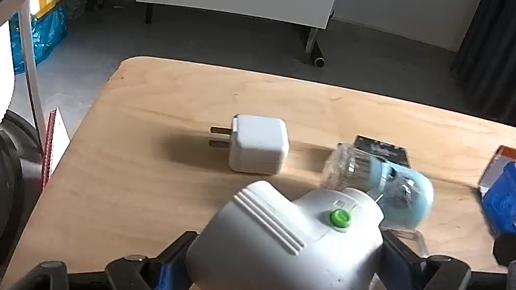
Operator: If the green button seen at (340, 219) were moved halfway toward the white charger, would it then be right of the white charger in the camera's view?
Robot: yes
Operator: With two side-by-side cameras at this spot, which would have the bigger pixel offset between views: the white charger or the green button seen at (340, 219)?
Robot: the green button
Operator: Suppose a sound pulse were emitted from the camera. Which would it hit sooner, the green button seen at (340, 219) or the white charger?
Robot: the green button
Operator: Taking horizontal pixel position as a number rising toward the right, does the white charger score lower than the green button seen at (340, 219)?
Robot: yes
